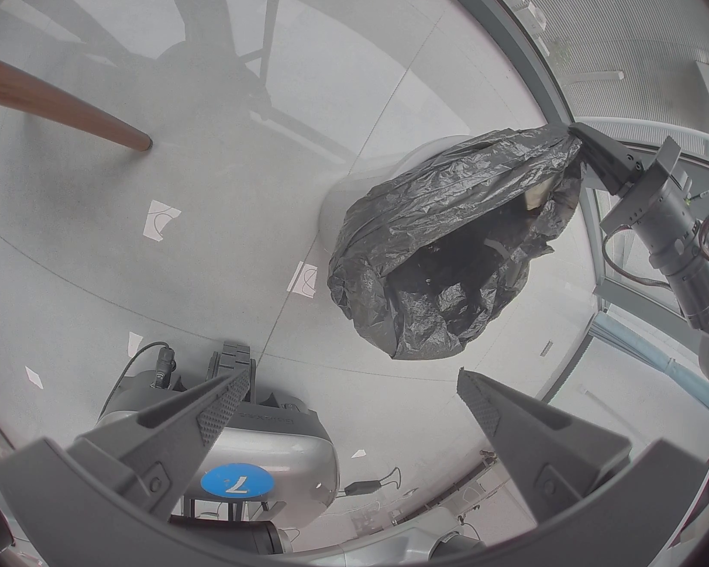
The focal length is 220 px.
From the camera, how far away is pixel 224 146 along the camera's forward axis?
0.883 feet

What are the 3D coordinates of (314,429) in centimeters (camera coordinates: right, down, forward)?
(-5.7, 21.7, 29.7)

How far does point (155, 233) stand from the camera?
27.7cm

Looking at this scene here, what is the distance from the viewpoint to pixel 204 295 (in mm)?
347

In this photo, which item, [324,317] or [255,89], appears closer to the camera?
[255,89]

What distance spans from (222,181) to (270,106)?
139 mm

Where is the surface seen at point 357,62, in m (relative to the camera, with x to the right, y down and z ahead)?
(0.010, -0.373, 0.274)

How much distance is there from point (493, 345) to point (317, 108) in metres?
0.94

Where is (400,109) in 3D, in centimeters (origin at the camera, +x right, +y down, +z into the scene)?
(8.6, -31.3, 33.4)

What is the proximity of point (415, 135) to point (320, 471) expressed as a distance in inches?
24.52

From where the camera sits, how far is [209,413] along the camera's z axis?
0.06 m

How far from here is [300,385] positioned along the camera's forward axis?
1.656ft

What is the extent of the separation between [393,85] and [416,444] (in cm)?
131.6

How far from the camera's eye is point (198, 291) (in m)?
0.34

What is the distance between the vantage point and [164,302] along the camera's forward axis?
321 mm

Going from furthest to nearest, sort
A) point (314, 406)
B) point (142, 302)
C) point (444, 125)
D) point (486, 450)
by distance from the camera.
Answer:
point (486, 450) → point (314, 406) → point (444, 125) → point (142, 302)

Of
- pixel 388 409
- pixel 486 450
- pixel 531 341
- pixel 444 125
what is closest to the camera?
pixel 444 125

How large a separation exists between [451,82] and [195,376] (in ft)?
2.72

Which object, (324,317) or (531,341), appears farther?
(531,341)

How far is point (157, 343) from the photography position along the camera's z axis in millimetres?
291

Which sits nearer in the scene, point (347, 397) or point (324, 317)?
point (324, 317)

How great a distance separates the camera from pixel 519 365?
104.7cm

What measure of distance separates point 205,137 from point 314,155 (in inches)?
6.90
